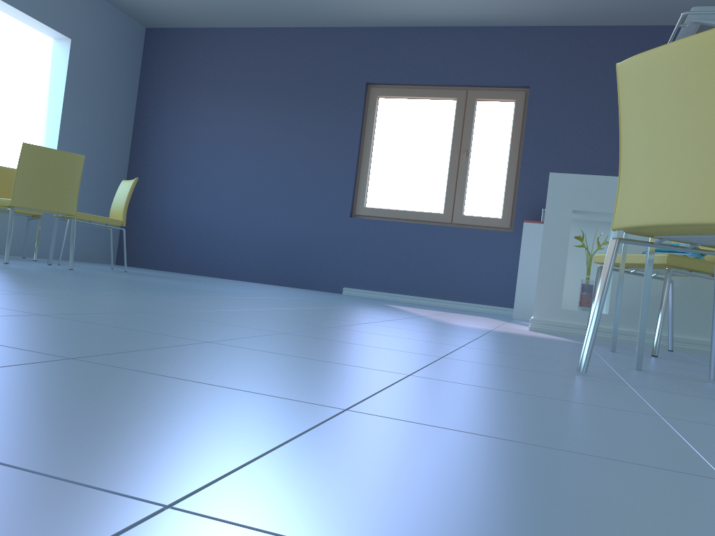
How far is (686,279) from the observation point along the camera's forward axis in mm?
2904

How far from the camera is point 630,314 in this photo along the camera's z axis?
297 cm

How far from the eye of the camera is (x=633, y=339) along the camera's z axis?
2948 mm

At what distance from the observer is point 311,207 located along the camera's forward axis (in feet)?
19.1

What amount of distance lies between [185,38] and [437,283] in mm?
3610

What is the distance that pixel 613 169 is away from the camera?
509 cm

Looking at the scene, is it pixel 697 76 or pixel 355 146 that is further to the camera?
pixel 355 146

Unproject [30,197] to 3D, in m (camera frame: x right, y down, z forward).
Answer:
(-1.90, -0.41, 3.60)

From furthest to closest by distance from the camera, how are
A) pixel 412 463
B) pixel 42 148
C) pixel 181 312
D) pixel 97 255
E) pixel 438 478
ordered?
pixel 97 255, pixel 42 148, pixel 181 312, pixel 412 463, pixel 438 478

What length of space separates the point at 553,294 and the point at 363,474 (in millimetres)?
2764

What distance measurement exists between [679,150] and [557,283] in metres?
1.89

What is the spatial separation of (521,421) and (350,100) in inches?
209

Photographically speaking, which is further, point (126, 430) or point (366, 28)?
point (366, 28)

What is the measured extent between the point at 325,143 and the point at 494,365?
15.5ft

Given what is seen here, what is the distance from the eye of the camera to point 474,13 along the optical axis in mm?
5232

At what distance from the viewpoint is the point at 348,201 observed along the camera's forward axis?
5.74m

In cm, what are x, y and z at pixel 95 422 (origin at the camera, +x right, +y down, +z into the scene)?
(-23, 13, 54)

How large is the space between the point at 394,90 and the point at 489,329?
354 centimetres

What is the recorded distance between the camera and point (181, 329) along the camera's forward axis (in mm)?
1328

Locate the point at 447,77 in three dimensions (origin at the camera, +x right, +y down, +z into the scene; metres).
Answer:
(0.81, -1.70, 5.52)

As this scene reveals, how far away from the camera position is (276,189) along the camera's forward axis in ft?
19.5

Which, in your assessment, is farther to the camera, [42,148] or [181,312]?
[42,148]

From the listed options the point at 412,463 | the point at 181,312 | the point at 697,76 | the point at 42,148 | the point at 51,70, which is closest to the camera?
the point at 412,463
